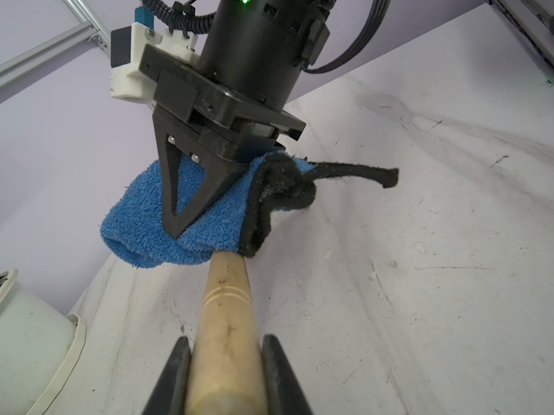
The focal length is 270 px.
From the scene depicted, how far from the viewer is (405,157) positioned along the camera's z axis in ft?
1.030

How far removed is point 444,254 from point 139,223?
0.224 meters

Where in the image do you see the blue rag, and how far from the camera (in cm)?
[142, 231], 18.8 cm

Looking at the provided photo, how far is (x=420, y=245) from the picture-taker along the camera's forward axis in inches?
9.38

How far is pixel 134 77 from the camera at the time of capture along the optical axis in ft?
0.587

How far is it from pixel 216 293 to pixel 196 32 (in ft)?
0.515

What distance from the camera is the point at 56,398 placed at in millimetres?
335

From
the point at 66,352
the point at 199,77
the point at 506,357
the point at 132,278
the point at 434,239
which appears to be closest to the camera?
the point at 199,77

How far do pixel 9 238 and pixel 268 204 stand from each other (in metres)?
0.583

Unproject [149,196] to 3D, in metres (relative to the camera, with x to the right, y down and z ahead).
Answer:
(-0.094, -0.008, 0.187)

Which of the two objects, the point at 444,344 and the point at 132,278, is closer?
the point at 444,344

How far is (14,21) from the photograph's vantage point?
1.571 ft

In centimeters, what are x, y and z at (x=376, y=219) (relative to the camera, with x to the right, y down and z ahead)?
(8.9, 1.0, 27.6)

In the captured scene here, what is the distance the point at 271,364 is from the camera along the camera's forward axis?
0.268 ft

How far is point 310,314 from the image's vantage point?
0.798ft

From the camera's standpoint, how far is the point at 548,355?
0.166 metres

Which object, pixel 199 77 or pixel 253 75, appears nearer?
pixel 199 77

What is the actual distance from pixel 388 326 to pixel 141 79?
0.240m
